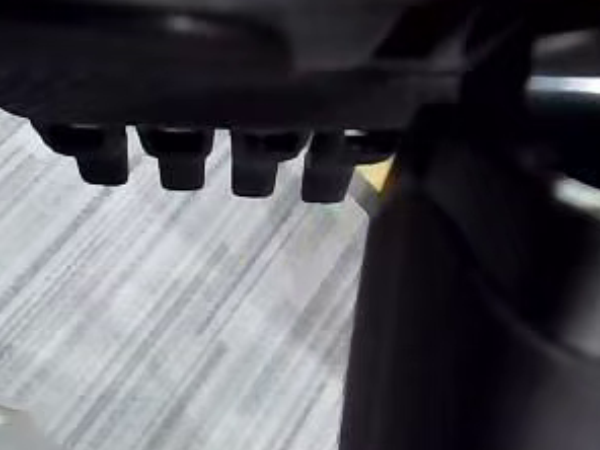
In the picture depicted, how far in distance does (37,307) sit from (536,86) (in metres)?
0.634

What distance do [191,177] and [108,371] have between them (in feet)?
1.821

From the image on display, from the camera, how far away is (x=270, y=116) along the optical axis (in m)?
0.073

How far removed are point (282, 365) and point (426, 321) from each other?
0.716m

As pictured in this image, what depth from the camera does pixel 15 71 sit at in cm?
6.3

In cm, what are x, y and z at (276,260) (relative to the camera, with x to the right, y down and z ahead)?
(-3.1, 4.7, 77.3)

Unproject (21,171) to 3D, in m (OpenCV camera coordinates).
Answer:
(-0.299, -0.057, 0.630)

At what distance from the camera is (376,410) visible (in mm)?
52

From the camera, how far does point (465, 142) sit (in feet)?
0.164

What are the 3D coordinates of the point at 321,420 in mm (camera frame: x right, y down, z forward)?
(25, 248, 757)

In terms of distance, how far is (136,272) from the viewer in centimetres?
67.1

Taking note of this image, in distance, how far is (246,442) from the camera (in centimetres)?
69.5

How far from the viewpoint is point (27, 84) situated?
0.067m

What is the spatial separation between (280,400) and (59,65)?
0.710 metres

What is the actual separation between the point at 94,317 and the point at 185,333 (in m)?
0.107

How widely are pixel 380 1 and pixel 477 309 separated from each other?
0.99 inches

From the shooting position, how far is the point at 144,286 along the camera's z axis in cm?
67.3

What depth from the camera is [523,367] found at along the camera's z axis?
43 mm
